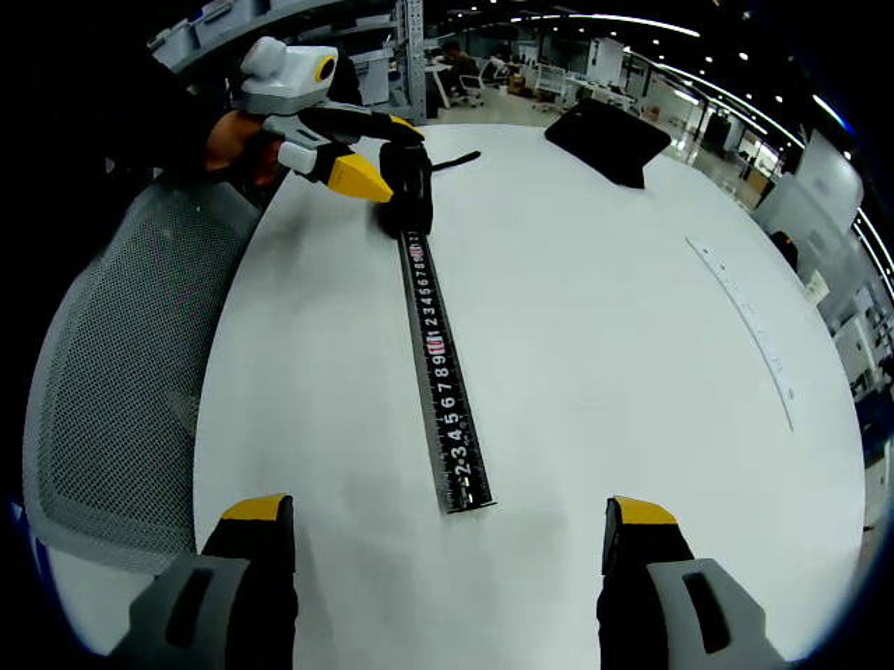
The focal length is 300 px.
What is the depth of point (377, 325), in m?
0.207
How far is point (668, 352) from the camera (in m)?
0.197
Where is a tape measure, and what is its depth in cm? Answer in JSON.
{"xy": [457, 461], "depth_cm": 15.6}
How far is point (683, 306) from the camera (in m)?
0.222
